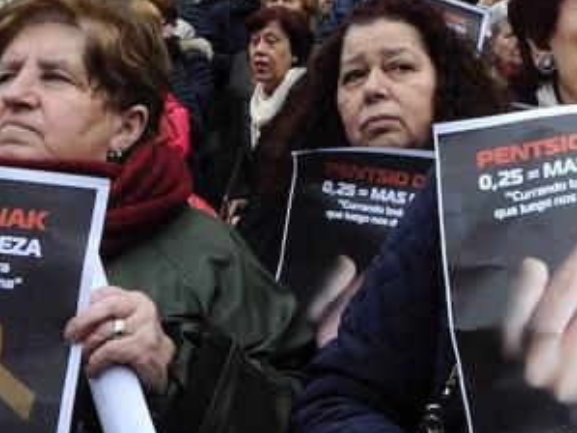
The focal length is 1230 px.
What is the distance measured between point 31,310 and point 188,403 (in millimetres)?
335

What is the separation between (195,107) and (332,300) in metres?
4.08

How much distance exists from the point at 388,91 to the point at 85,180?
62.4 inches

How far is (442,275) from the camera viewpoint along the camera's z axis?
84.5 inches

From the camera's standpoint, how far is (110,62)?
8.88 feet

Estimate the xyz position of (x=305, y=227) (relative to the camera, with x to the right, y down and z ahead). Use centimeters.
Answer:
(5, 3, 330)

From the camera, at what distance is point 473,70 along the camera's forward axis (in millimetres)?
3727

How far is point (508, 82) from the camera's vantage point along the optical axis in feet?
12.8

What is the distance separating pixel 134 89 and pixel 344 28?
50.5 inches

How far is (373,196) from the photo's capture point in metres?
3.31

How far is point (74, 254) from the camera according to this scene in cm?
213

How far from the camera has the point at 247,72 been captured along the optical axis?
7457 millimetres

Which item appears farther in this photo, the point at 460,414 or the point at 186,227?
the point at 186,227

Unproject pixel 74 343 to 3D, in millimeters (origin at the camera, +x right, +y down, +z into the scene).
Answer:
(-362, 214, 2076)

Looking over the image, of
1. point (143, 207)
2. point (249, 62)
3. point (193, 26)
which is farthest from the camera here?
point (193, 26)

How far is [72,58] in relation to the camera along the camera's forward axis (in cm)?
267

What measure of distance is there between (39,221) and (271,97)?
4.34 metres

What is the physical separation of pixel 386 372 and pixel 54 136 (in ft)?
2.91

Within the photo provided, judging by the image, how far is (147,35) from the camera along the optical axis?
9.23 feet

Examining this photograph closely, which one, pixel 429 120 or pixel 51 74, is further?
pixel 429 120

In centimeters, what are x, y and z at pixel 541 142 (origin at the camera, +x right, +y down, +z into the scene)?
(42, -12, 204)

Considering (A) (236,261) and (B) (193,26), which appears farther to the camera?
(B) (193,26)

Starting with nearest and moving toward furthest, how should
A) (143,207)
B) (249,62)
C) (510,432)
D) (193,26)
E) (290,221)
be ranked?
(510,432) < (143,207) < (290,221) < (249,62) < (193,26)
